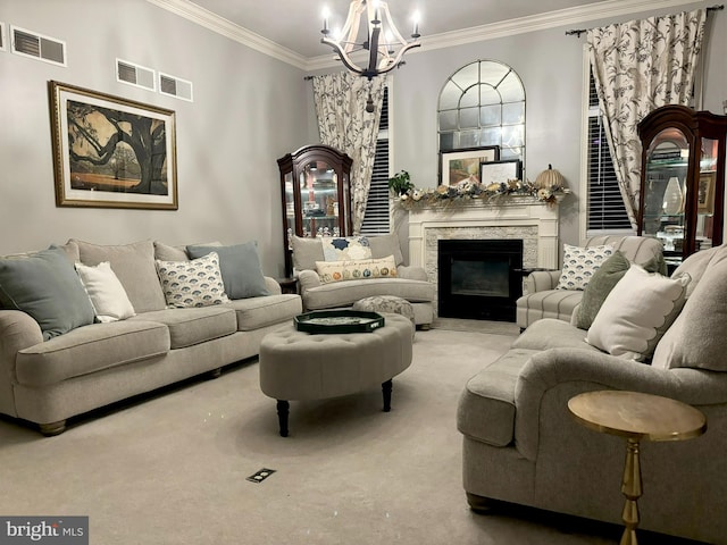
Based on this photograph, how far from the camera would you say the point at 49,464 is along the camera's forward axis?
2336 mm

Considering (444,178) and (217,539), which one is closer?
(217,539)

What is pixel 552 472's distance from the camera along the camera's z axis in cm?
173

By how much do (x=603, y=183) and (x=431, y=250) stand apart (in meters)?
1.88

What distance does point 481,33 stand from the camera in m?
5.47

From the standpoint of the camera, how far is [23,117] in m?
3.51

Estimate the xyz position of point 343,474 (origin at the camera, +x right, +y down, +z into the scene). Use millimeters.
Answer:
(-84, 852, 2195)

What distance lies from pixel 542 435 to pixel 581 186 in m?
4.03

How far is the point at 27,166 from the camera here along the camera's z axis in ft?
11.6

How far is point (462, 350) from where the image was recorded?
434cm

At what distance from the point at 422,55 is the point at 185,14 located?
2532 mm

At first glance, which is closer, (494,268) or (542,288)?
(542,288)

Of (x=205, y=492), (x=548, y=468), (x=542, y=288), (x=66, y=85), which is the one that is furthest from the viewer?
(x=542, y=288)

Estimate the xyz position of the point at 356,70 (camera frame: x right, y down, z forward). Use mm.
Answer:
(-48, -1299, 3346)

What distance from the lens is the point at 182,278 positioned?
3910mm

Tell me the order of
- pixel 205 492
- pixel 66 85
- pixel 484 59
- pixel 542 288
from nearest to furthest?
1. pixel 205 492
2. pixel 66 85
3. pixel 542 288
4. pixel 484 59

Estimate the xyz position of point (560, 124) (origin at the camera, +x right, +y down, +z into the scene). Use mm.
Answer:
(1984, -1492, 5227)

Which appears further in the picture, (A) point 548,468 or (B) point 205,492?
(B) point 205,492

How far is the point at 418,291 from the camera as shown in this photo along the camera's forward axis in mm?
5180

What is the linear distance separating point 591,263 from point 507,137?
1.82 meters

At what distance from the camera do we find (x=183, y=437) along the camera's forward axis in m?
2.63

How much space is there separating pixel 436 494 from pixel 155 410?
1.83 m

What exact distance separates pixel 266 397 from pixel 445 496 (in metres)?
1.53
